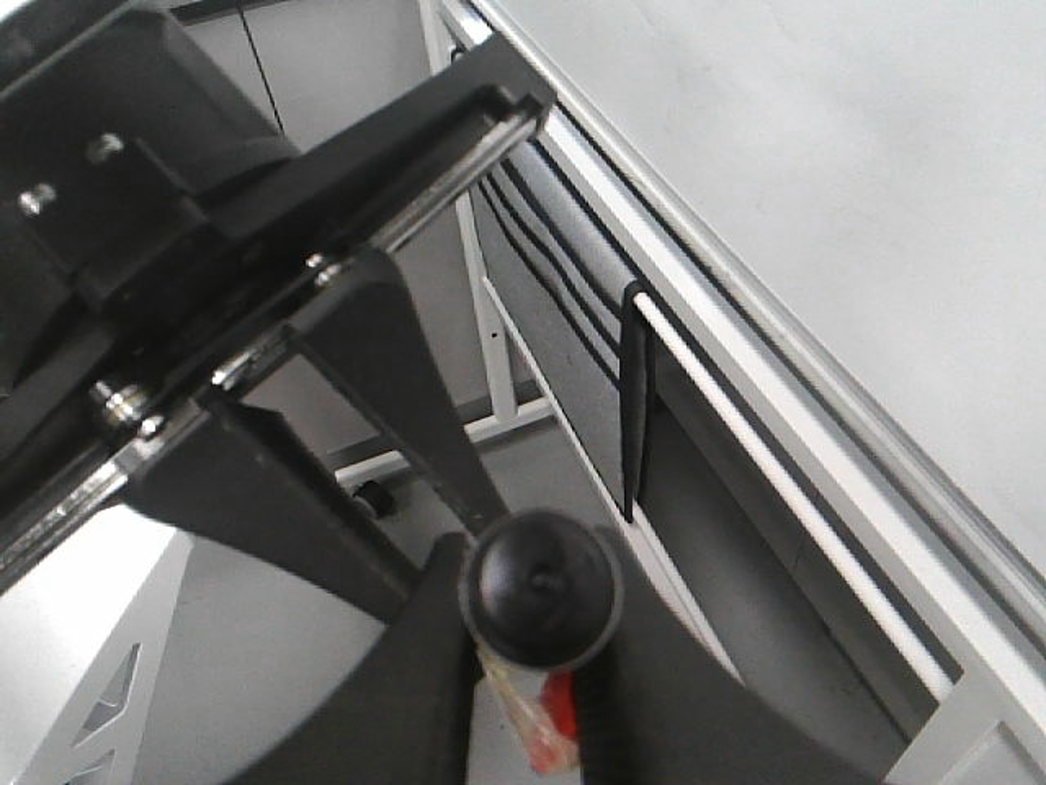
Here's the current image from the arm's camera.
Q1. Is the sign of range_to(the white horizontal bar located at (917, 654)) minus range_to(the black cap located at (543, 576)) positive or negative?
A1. Positive

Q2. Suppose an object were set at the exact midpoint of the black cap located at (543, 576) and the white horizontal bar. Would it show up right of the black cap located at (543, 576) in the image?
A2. Yes

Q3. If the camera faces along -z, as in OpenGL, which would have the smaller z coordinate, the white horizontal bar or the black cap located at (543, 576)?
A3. The white horizontal bar

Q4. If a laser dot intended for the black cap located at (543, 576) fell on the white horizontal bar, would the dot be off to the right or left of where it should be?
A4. Right

